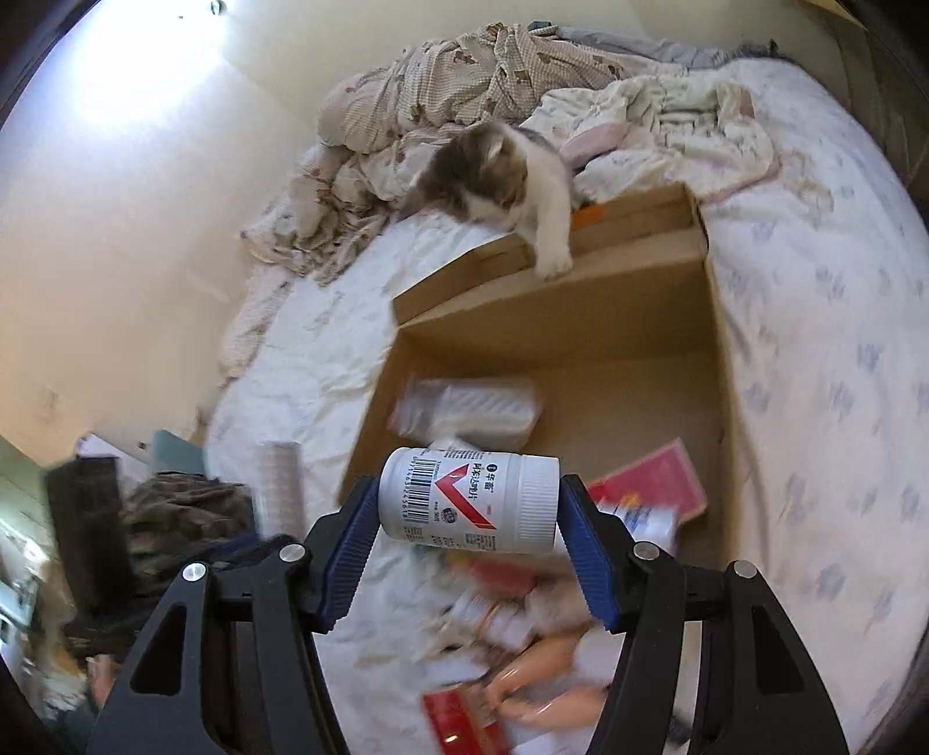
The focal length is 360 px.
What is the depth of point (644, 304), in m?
0.217
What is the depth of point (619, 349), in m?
0.267
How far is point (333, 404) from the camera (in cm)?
54.7
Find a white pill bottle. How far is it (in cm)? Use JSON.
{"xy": [463, 499], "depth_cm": 10.5}
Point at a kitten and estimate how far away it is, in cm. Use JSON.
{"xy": [498, 176], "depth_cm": 19.2}
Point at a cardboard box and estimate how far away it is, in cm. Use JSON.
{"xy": [617, 344], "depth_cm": 26.3}
